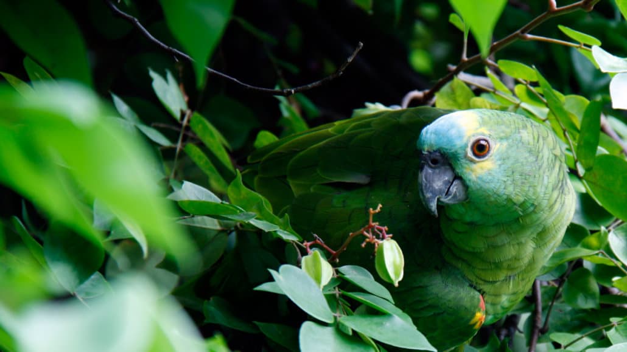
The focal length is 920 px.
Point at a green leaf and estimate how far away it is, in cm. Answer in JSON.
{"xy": [390, 331], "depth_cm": 32.2}
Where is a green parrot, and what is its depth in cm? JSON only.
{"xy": [432, 205], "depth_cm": 40.7}
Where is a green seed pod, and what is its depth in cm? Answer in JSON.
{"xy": [389, 262], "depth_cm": 34.5}
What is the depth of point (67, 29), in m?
0.262
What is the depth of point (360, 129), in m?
0.465
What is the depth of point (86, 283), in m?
0.340
